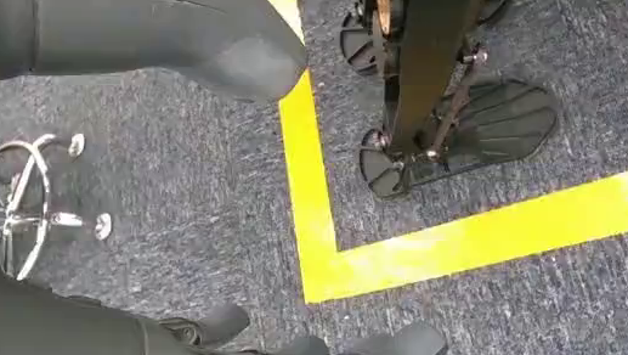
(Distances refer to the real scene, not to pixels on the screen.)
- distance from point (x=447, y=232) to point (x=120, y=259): 60.2 centimeters
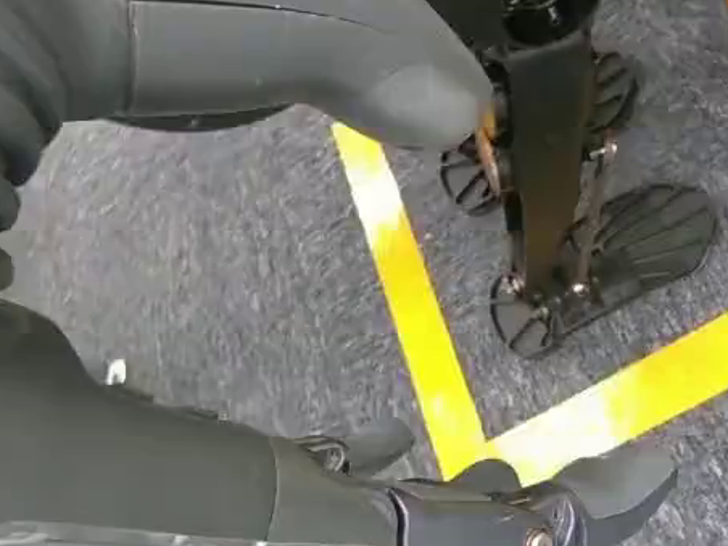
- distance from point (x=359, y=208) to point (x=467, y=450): 35.8 centimeters
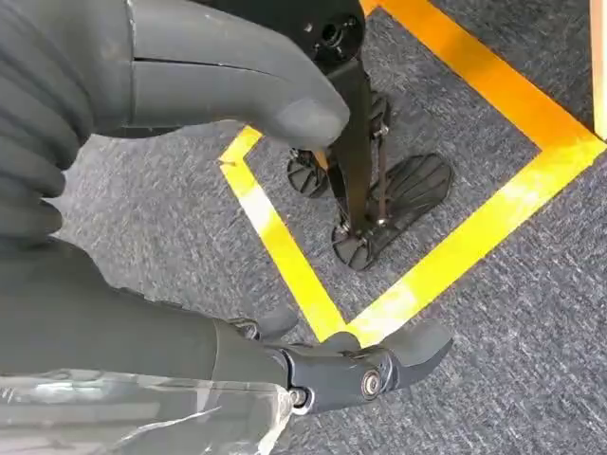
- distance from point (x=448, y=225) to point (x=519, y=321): 18.3 centimeters
